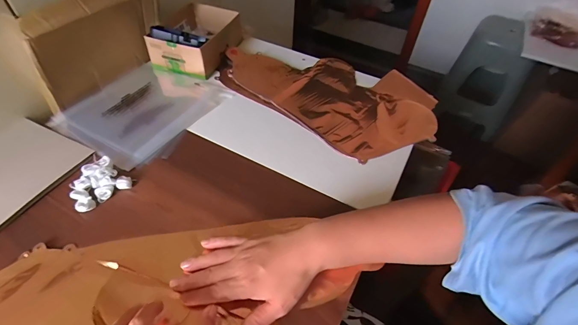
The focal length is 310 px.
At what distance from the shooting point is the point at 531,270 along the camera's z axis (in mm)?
250

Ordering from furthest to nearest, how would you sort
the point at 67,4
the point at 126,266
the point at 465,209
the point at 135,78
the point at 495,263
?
the point at 135,78 > the point at 67,4 > the point at 126,266 > the point at 465,209 > the point at 495,263

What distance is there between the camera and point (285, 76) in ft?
2.128

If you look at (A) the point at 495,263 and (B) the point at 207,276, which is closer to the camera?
(A) the point at 495,263

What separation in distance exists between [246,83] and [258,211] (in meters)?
0.311

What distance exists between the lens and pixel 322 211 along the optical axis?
444 millimetres

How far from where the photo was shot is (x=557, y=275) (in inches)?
9.18

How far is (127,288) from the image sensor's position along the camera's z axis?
35.0 centimetres

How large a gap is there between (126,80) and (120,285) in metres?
0.434

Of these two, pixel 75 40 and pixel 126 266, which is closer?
pixel 126 266

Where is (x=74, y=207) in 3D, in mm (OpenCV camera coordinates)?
(-290, 61, 414)

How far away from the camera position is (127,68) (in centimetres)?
64.0

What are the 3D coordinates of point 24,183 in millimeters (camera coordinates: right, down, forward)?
(-384, 31, 444)

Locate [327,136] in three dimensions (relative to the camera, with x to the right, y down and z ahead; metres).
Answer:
(0.070, -0.048, 0.559)

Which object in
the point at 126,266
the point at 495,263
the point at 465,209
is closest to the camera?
the point at 495,263

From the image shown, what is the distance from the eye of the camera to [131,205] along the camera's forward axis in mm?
431

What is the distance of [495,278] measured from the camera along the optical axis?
0.973 feet

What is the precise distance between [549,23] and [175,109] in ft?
6.764

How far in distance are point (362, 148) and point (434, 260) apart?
234mm

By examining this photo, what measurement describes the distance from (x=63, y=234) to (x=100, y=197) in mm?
61

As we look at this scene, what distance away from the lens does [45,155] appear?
0.477 meters

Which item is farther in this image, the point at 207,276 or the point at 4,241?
the point at 4,241

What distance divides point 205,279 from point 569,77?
2.242m
